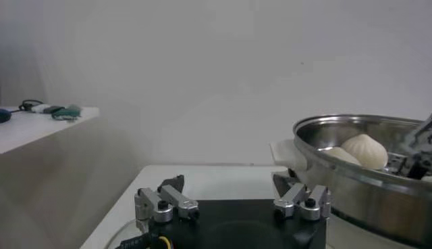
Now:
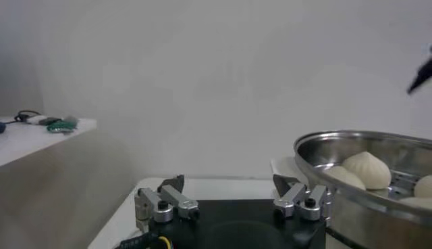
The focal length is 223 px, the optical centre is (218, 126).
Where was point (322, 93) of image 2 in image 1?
[322, 79]
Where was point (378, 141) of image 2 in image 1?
[375, 125]
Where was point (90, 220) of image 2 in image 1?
[95, 206]
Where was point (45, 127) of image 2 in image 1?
[49, 115]
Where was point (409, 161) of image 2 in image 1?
[404, 143]
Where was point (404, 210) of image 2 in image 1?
[397, 183]
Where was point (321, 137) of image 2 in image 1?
[320, 121]
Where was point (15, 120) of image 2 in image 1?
[20, 109]
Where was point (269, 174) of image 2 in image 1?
[270, 161]
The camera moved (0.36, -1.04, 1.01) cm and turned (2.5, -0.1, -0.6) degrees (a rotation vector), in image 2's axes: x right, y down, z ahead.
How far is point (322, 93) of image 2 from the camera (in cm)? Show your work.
In image 1: (322, 79)
Lens distortion: small
Corrected for the turn = (322, 79) rotated by (-2.5, 0.1, 0.6) degrees = (322, 90)
Shift in y = 90 - 93 = -3 px, too small to triangulate
Estimated depth ≈ 64.2 cm
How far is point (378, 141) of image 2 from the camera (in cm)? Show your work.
In image 1: (375, 125)
Lens distortion: small
Corrected for the turn = (375, 125) rotated by (-2.5, 0.1, 0.6) degrees = (376, 136)
Shift in y = 136 - 141 = -5 px, too small to triangulate
Estimated depth ≈ 44.1 cm
